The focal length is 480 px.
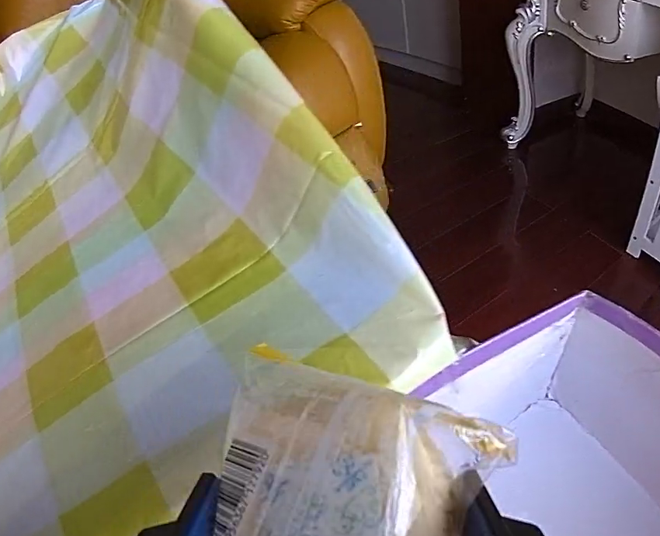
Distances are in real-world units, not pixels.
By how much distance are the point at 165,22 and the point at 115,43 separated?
14.0 centimetres

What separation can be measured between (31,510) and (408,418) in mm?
208

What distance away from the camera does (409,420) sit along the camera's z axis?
0.094 m

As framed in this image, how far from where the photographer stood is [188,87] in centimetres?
31.6

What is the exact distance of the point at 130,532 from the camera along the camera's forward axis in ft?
0.561

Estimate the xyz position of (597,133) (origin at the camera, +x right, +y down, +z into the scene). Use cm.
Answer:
(95.9, -53.8, 152.1)

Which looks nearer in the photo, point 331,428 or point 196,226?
point 331,428

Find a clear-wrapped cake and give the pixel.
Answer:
(335, 529)

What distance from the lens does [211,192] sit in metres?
0.310

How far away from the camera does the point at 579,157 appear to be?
1.408 m

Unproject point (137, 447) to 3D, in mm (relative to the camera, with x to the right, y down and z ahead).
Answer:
(-92, 81, 202)

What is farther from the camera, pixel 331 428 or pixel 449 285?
pixel 449 285

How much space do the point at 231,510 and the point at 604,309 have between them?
24.2cm

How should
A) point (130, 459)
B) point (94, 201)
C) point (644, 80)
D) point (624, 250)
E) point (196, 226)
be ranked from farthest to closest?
point (644, 80), point (624, 250), point (94, 201), point (196, 226), point (130, 459)

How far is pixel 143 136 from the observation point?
0.356 meters

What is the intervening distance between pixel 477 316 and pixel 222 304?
837mm

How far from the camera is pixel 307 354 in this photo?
0.736 feet

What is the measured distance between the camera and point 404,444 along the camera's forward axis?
90 millimetres
